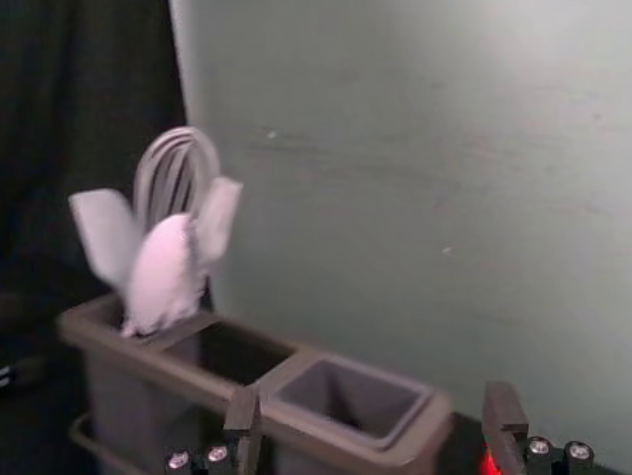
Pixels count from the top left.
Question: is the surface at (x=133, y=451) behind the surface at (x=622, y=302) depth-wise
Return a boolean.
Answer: False

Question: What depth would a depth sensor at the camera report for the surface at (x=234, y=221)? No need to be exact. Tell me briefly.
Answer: Maybe 105 centimetres.

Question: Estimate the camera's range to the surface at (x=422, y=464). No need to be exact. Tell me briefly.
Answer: About 24 centimetres from the camera.

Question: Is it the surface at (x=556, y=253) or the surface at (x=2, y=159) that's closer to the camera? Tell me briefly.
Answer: The surface at (x=556, y=253).

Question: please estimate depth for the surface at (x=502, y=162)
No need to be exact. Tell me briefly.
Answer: About 74 centimetres from the camera.

